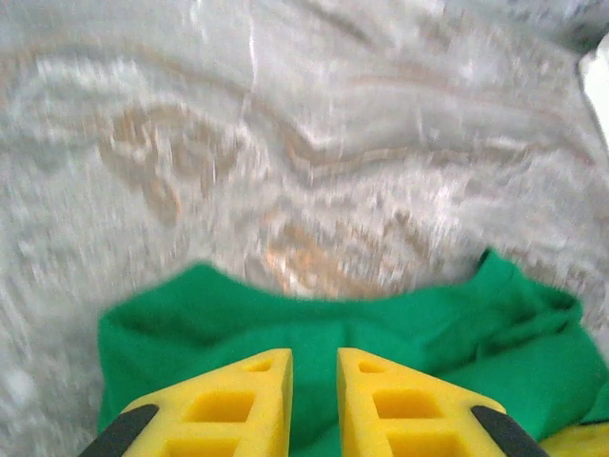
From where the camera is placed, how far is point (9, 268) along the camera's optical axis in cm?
11.5

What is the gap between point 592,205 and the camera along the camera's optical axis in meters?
0.31

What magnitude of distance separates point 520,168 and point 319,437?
23.2 centimetres

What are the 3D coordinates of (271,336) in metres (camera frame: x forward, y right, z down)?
(0.139, -0.014, 0.040)

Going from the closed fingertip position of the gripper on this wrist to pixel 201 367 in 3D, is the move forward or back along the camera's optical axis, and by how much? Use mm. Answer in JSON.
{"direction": "forward", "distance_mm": 30}

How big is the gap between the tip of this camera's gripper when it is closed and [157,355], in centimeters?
5.8

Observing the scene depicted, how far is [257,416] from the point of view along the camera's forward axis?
0.06 metres

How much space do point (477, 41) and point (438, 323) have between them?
22.0cm

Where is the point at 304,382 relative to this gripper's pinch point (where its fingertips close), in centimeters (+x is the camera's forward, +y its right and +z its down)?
(4.5, -0.3, 2.2)

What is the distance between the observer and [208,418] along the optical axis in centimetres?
7.0

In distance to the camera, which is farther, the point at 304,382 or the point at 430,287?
the point at 430,287

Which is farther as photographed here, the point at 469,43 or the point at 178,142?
the point at 469,43

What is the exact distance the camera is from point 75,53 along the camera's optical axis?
139 millimetres

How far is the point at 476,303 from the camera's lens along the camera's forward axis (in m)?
0.20

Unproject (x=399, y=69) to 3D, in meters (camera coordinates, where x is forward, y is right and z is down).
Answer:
(0.228, 0.055, -0.098)

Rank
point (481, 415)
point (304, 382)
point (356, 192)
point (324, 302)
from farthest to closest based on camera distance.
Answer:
point (356, 192) → point (324, 302) → point (304, 382) → point (481, 415)

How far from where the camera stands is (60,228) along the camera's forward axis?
4.88 inches

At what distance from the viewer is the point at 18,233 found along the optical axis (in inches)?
4.65

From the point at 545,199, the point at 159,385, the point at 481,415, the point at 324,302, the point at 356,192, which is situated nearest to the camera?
the point at 481,415

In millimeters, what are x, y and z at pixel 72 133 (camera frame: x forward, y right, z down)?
(132, -85, -34)

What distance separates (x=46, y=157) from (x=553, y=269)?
296 millimetres

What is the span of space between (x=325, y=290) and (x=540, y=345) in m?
0.12

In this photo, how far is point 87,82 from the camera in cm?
13.9

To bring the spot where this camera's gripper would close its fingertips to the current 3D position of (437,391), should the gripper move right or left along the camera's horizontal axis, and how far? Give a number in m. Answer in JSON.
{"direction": "right", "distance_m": 0.022}

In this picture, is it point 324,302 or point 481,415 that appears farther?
point 324,302

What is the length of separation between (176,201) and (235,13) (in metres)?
0.10

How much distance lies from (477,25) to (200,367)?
0.31 metres
